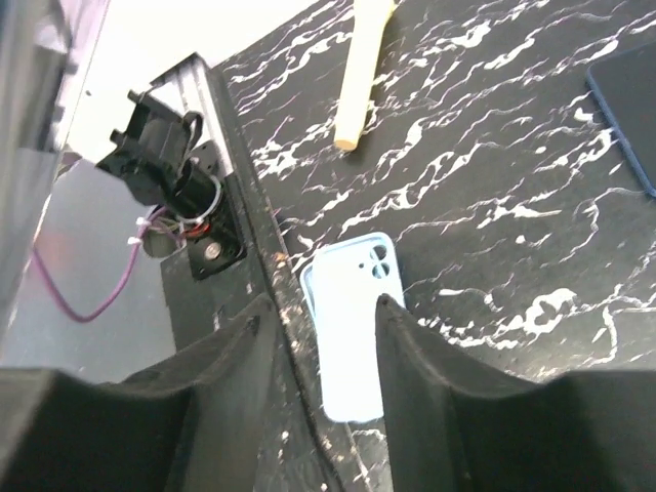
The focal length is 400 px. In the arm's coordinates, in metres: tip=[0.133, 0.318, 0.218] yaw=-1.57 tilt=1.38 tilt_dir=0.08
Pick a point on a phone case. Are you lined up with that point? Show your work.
Phone case: pixel (352, 272)
Where the gripper would land if lowered vertically: (426, 390)
Error right in the image: about -0.052 m
Error up in the image: about 0.102 m
Image right, in the arm's axes = (cos(yaw), sin(yaw)) = (cos(-1.57), sin(-1.57)) = (0.001, -1.000)
Image up, in the arm's axes = (-sin(yaw), cos(yaw)) = (1.000, 0.001)
Move = error right * image right + error up * image up = -0.052 * (0.001, -1.000) + 0.102 * (1.000, 0.001) = (0.102, 0.052) m
Target = tip + move = (0.133, 0.318) + (0.102, 0.052) = (0.235, 0.370) m
Distance to move = sqrt(0.102^2 + 0.052^2) = 0.114 m
Lined up (within 0.02 m)? 0.114 >= 0.02, so no
